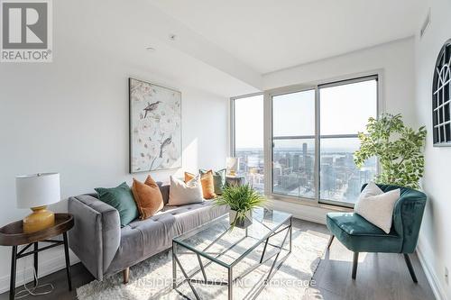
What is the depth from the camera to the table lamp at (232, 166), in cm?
392.6
